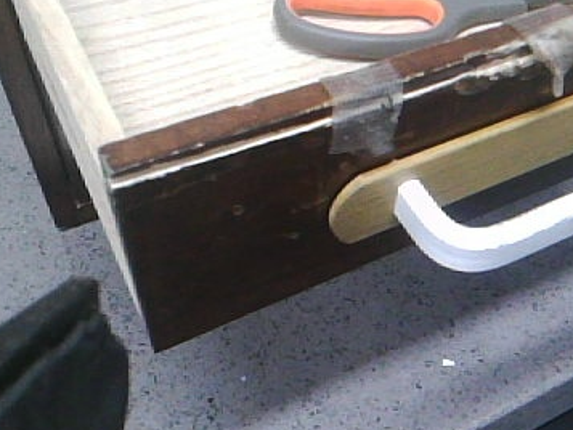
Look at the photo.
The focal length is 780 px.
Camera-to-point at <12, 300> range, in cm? Approx. 38.4cm.
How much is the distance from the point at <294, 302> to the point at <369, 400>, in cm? Approx. 6.0cm.
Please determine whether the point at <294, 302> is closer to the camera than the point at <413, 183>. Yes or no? No.
